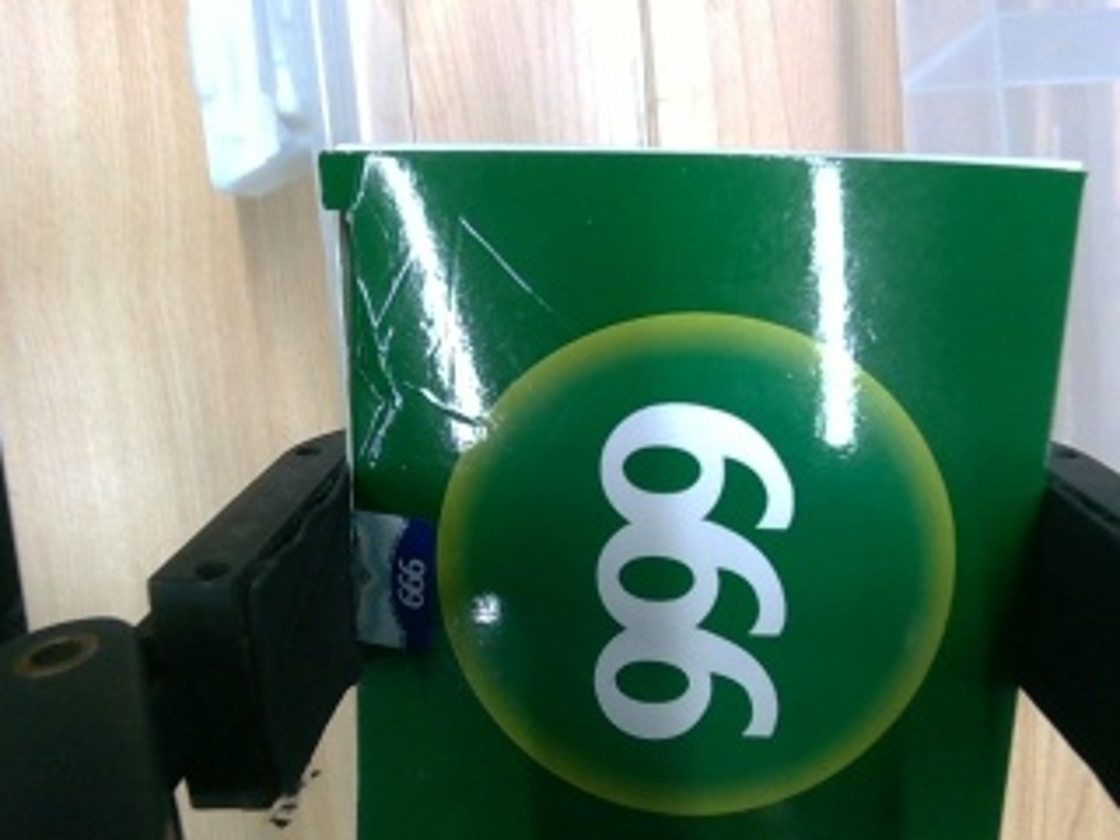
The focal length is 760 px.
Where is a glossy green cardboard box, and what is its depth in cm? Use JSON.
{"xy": [705, 355], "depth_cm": 7.6}
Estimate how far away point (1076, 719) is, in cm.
7.6
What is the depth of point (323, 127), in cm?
15.5
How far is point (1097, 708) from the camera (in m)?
0.073
